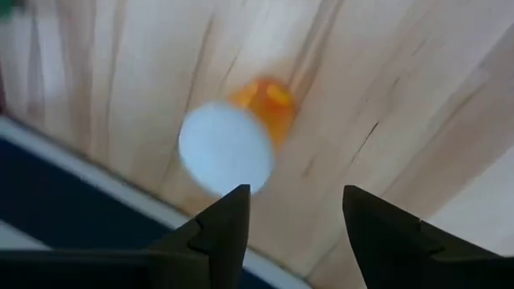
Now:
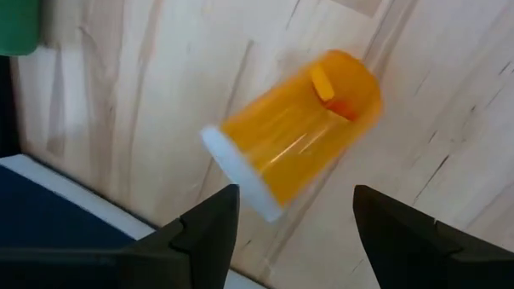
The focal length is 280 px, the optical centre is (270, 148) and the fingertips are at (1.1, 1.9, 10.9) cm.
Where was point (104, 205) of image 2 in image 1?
[85, 166]
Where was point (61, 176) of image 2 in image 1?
[42, 139]
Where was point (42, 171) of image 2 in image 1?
[23, 134]
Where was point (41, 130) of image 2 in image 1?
[19, 92]
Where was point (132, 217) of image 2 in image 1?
[111, 178]
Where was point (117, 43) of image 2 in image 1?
[91, 10]
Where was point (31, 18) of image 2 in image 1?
out of view
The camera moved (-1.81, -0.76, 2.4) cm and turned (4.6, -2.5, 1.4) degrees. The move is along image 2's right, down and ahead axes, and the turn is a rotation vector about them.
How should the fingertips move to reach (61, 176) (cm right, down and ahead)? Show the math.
Same point in image 1: (42, 139)
Lens distortion: small, but the parallax is too slight for a reliable depth
Depth: about 23.5 cm
Right of the camera: about -17.8 cm
Down from the camera: about 2.5 cm
From the fingertips = (right, down, depth) - fingertips = (-17.8, 2.5, 23.5) - (1.1, 1.9, 10.9) = (-18.9, 0.6, 12.6) cm
Between the fingers? no
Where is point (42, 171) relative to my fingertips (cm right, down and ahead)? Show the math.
Same point in image 1: (23, 134)
Lens distortion: small
With the camera's turn undone = (23, 134) rotated by (-4.6, 2.5, -1.4) degrees = (44, 162)
Shift in y = 162 - 171 = -9 px, too small to triangulate
Depth: about 23.2 cm
Right of the camera: about -19.2 cm
Down from the camera: about 2.0 cm
From the fingertips = (right, down, depth) - fingertips = (-19.2, 2.0, 23.2) - (1.1, 1.9, 10.9) = (-20.3, 0.1, 12.3) cm
Between the fingers? no
